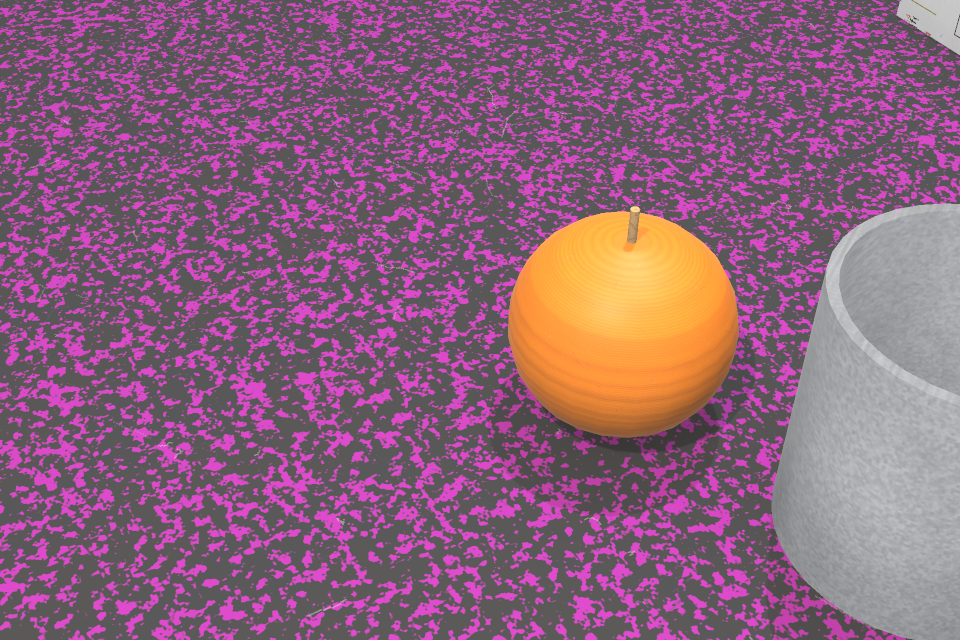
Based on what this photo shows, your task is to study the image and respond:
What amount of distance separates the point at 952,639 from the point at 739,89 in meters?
0.254

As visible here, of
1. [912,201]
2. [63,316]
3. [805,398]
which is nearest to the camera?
[805,398]

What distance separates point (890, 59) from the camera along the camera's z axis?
0.525 meters

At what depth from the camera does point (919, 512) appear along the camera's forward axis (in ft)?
0.950

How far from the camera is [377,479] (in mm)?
353

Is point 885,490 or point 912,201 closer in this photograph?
point 885,490

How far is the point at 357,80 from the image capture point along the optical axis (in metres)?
0.507

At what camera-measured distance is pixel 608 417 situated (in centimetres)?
33.9

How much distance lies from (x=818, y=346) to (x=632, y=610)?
0.080m

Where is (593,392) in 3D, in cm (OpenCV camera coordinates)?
(2.9, 1.9, 33.4)

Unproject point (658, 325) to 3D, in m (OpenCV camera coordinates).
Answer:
(0.045, 0.001, 0.327)

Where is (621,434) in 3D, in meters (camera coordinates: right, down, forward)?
(0.038, 0.031, 0.348)

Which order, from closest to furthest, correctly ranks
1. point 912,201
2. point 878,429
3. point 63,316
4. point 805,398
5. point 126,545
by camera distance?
1. point 878,429
2. point 805,398
3. point 126,545
4. point 63,316
5. point 912,201

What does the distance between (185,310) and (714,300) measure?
6.53 inches

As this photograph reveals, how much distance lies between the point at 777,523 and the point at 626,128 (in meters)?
0.192

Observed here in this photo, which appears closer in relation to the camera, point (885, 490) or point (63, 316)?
point (885, 490)

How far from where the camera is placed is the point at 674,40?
1.752ft

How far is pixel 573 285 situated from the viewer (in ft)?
1.092

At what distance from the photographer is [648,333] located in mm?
327

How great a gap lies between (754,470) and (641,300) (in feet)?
0.211

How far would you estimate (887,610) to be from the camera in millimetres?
313

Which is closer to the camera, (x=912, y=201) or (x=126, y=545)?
(x=126, y=545)

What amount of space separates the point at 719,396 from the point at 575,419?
5.6 cm
